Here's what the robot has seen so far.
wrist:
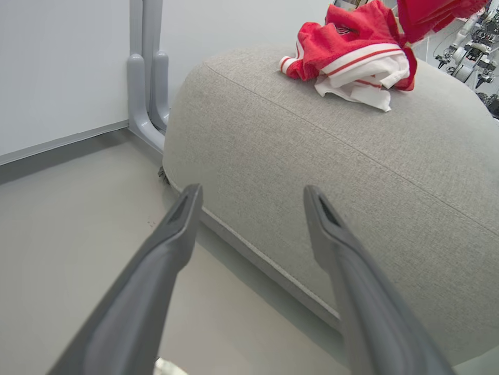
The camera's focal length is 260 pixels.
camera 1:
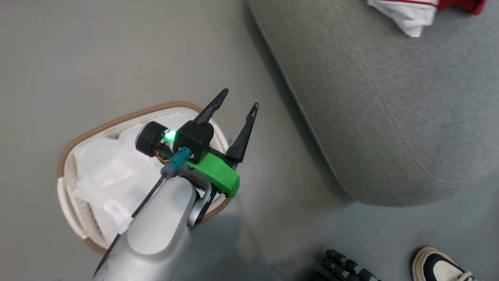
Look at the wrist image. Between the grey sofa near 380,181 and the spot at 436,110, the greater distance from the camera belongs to the spot at 436,110.
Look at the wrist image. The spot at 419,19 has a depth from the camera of 291 millimeters.
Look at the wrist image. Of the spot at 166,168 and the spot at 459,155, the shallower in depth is the spot at 459,155.
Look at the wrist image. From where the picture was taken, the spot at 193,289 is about 452 millimeters away.
